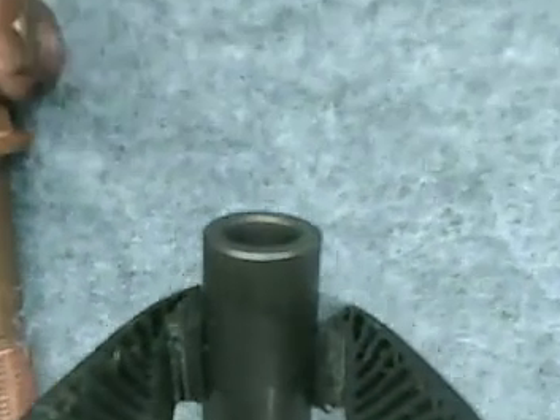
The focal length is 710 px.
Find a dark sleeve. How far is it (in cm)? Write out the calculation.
Pixel: (262, 271)
Edges: (203, 331), (316, 335)
Apparent span = √((316 − 203)² + (335 − 331)²) = 113 px
Real span ≈ 1.8 cm
Distance from the camera = focal length × real span / apparent span = 710 × 1.8 / 113 = 11.3 cm
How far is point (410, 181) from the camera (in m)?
0.138
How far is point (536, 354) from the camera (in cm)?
14.3
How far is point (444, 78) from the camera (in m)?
0.134
